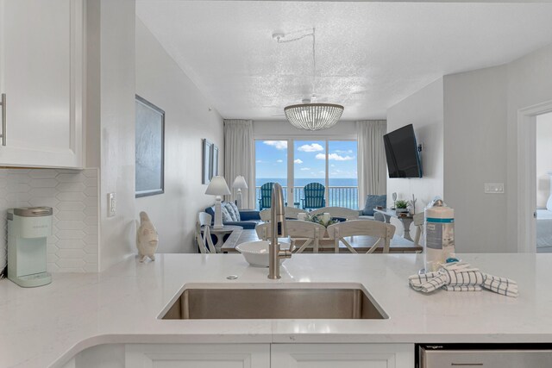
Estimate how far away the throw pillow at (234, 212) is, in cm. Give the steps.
Edges: (229, 201), (240, 220)
Real size: about 38.8 cm
Apparent size = sqrt((240 - 229)^2 + (220 - 201)^2) = 22 px
Focal length: about 340 px
Depth = focal length * real size / apparent size = 340 * 38.8 / 22 = 599.6 cm
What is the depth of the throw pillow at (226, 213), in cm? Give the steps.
Edges: (222, 204), (231, 222)
Real size: about 31.1 cm
Apparent size = sqrt((231 - 222)^2 + (222 - 204)^2) = 20 px
Depth = focal length * real size / apparent size = 340 * 31.1 / 20 = 528.7 cm
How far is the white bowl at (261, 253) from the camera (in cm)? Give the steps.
Edges: (238, 252), (291, 252)
Real size: about 23.3 cm
Apparent size = 291 - 238 = 53 px
Depth = focal length * real size / apparent size = 340 * 23.3 / 53 = 149.5 cm
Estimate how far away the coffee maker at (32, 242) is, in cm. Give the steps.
Edges: (29, 207), (29, 287)
Real size: about 29.6 cm
Apparent size = 287 - 207 = 80 px
Depth = focal length * real size / apparent size = 340 * 29.6 / 80 = 125.8 cm
